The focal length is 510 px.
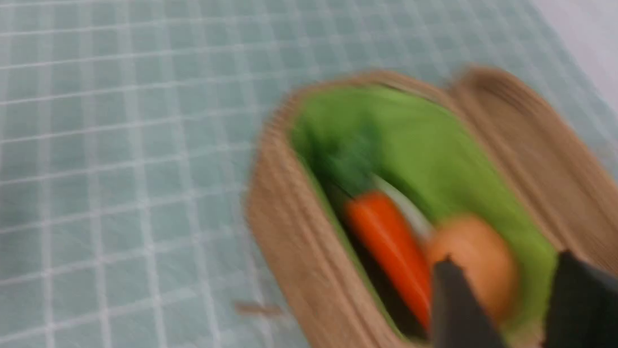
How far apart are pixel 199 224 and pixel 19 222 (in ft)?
0.505

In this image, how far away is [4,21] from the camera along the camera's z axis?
0.574 meters

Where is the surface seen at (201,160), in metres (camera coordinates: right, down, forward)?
(-0.107, -0.013, 0.509)

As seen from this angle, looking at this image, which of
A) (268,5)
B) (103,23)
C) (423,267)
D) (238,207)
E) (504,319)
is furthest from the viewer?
(268,5)

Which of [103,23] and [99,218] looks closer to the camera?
[99,218]

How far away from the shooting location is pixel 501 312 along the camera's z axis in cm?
36.4

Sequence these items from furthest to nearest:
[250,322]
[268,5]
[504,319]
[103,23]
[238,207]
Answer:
[268,5] > [103,23] > [238,207] > [250,322] > [504,319]

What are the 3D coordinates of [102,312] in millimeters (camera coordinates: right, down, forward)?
(-169, 113, 421)

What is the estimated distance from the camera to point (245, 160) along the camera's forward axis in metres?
0.516

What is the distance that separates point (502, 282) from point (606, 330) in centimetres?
29.7

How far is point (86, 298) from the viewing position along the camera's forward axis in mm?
425

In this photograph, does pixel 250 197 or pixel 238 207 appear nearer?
pixel 250 197

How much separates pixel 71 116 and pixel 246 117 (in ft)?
0.572

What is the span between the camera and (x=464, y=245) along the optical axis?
0.384m

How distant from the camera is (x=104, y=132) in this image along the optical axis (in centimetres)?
51.2

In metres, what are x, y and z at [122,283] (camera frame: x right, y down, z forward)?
(-0.158, 0.092, 0.435)

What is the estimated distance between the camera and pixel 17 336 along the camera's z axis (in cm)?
40.3

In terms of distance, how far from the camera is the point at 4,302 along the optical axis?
415 millimetres

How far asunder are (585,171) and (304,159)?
0.991 ft

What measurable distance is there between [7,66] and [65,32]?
0.238ft

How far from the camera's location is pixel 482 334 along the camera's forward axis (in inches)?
3.20

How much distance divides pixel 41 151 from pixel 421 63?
1.414 feet

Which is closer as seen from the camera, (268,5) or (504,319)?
(504,319)
